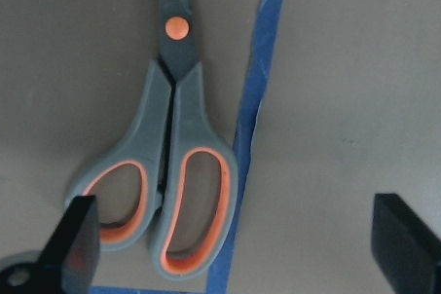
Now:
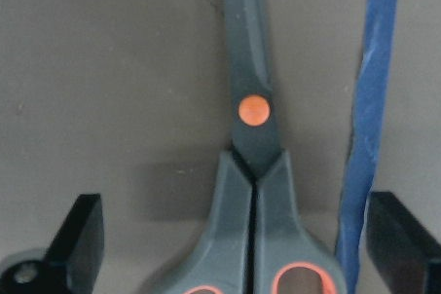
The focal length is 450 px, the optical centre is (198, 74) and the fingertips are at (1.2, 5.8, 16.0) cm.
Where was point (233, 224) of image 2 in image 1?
[156, 114]
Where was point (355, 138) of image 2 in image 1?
[253, 59]
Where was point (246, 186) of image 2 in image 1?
[167, 86]
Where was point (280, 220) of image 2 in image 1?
[191, 114]
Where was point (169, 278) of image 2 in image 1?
[104, 153]
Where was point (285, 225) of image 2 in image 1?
[195, 118]
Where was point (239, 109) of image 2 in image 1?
[166, 26]
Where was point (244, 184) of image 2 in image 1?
[166, 84]
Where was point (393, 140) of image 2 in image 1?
[281, 63]
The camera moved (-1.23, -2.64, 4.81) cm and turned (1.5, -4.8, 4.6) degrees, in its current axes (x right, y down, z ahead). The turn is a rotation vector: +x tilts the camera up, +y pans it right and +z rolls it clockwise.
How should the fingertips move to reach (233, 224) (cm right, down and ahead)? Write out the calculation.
Match in image 1: (156, 114)
Lens distortion: small
Without the rotation = (156, 114) rotated by (-1.5, 4.8, -4.6) degrees = (198, 127)
Shift in y = 127 - 224 = -97 px
Pixels from centre = 127 - 74 = 53 px
Depth = (focal length * move down - pixels from centre * move ahead) / shift = (450 * (-2.64) - 53 * 4.81) / (-97) = (-1188 - 254.93) / (-97) = -1442.93 / (-97) = 14.9 cm
Right of the camera = (x - centre x) * depth / focal length = (233 - 198) * 14.9 / 450 = 1.2 cm
Down from the camera = (y - centre y) * depth / focal length = (224 - 74) * 14.9 / 450 = 5.0 cm
From the fingertips = (right, down, depth) - fingertips = (1.2, 5.0, 14.9) - (1.2, 5.8, 16.0) = (0.0, -0.8, -1.1) cm
Is that point where the fingertips would close? maybe
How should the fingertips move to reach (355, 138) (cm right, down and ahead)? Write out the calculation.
Match in image 1: (253, 59)
Lens distortion: small
Without the rotation = (253, 59) rotated by (-1.5, 4.8, -4.6) degrees = (291, 65)
Shift in y = 65 - 138 = -73 px
Pixels from centre = 65 - 74 = -9 px
Depth = (focal length * move down - pixels from centre * move ahead) / shift = (450 * (-2.64) - (-9) * 4.81) / (-73) = (-1188 - (-43.29)) / (-73) = -1144.71 / (-73) = 15.7 cm
Right of the camera = (x - centre x) * depth / focal length = (355 - 198) * 15.7 / 450 = 5.5 cm
Down from the camera = (y - centre y) * depth / focal length = (138 - 74) * 15.7 / 450 = 2.2 cm
From the fingertips = (right, down, depth) - fingertips = (5.5, 2.2, 15.7) - (1.2, 5.8, 16.0) = (4.3, -3.6, -0.3) cm
Is that point where the fingertips would close? no
